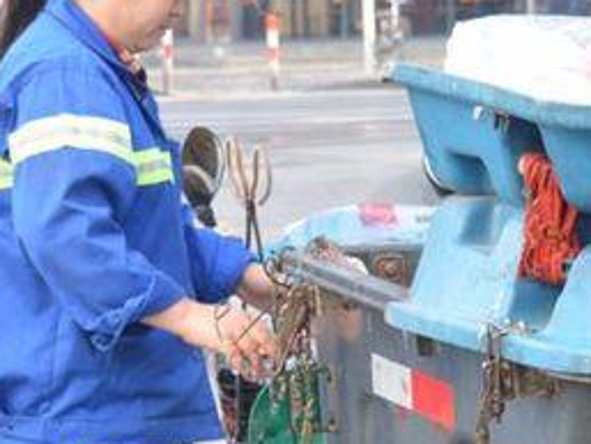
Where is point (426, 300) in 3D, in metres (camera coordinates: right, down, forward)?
(0.20, 0.12, 4.02)

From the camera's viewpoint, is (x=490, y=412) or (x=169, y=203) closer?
(x=490, y=412)

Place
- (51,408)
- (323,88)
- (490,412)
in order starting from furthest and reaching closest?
1. (323,88)
2. (51,408)
3. (490,412)

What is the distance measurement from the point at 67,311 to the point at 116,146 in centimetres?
28

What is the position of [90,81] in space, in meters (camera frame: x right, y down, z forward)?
(-0.33, -0.23, 4.34)

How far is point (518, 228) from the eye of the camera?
3.80 metres

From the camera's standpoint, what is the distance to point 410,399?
13.6ft

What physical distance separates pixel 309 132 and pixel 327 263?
21.7 m

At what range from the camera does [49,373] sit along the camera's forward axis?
4384 mm

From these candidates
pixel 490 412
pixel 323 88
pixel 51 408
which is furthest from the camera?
pixel 323 88

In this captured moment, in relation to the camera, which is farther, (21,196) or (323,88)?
(323,88)

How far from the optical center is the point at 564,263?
3.73 m

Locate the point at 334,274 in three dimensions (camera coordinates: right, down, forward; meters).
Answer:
(0.06, 0.09, 4.40)

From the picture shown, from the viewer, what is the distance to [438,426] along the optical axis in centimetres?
407

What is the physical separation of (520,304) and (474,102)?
0.33 m

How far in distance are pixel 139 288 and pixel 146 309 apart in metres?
0.04

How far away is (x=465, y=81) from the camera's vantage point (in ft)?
12.9

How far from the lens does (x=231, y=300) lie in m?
4.94

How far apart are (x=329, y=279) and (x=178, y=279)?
0.31 meters

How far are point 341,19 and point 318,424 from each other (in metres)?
44.4

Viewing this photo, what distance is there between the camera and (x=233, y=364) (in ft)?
14.1

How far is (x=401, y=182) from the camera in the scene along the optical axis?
694cm

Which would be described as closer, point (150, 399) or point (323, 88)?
point (150, 399)
